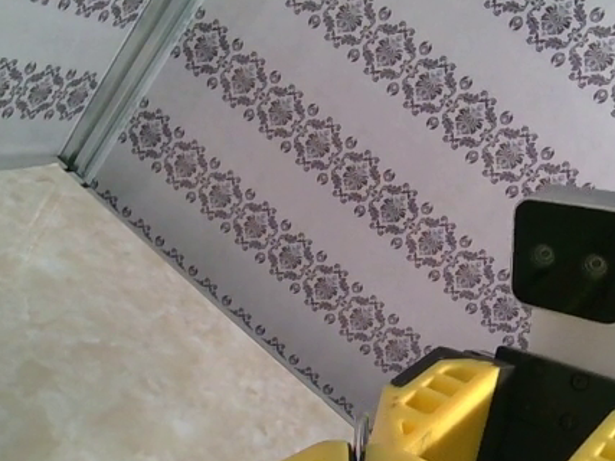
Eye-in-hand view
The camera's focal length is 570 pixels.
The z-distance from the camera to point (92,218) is 65.1 centimetres.
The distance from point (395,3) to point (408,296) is 33.5 centimetres.
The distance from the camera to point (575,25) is 58.4 centimetres.
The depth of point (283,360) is 74.9 centimetres.
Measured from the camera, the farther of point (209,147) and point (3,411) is point (209,147).
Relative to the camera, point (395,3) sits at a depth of 63.6 centimetres.
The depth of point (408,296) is 68.5 centimetres.
